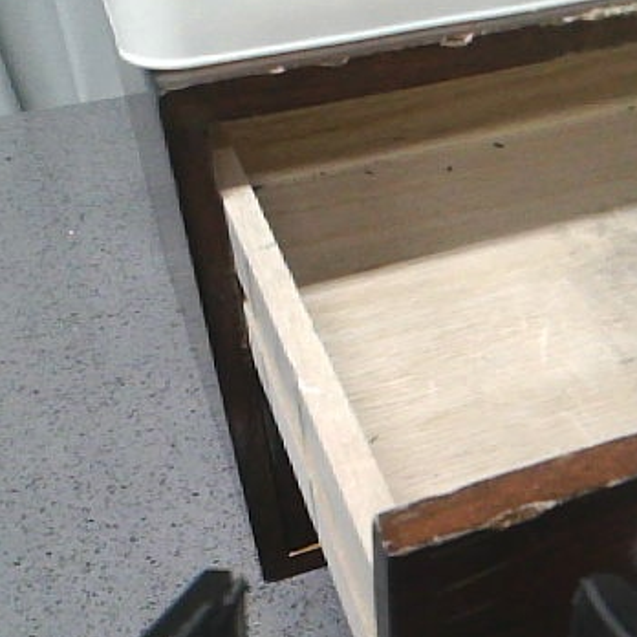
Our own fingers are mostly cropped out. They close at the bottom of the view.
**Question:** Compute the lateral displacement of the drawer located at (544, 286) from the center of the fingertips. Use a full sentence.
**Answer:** The sideways correction needed to align the end effector with the drawer is 2.0 in to the right.

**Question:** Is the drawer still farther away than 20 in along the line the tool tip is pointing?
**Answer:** no

